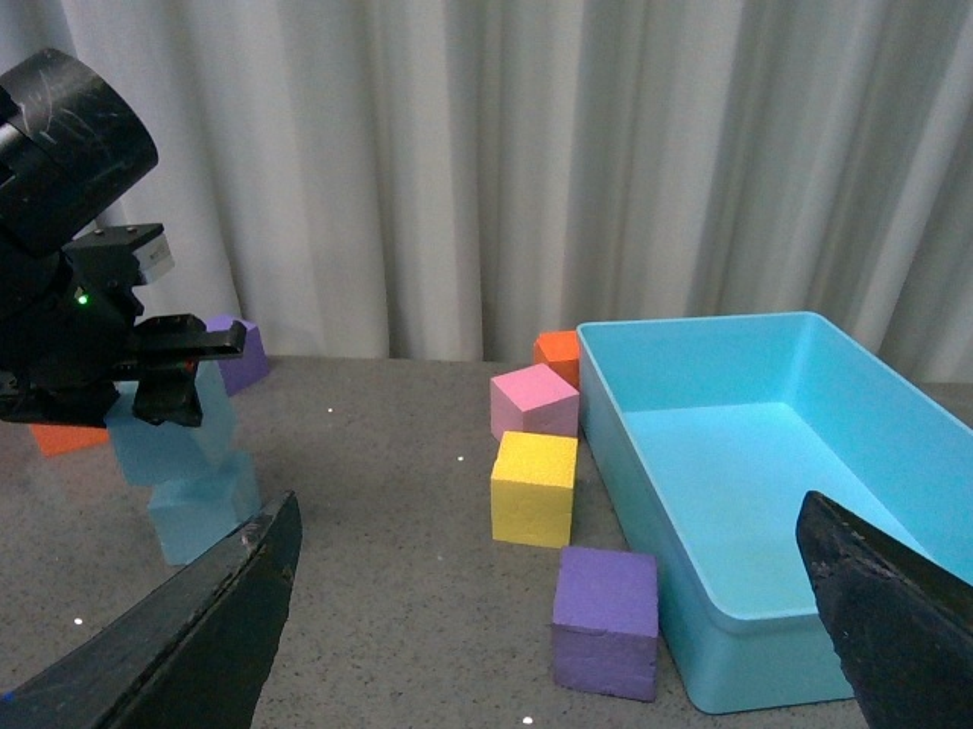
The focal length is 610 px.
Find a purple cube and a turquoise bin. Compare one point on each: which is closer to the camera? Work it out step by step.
Purple cube: at (605, 600), depth ≈ 34.3 cm
Turquoise bin: at (718, 418), depth ≈ 59.8 cm
Depths: 34.3 < 59.8
Closer to the camera: purple cube
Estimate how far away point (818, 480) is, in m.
0.514
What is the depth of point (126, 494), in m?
0.510
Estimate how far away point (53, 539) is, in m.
0.466
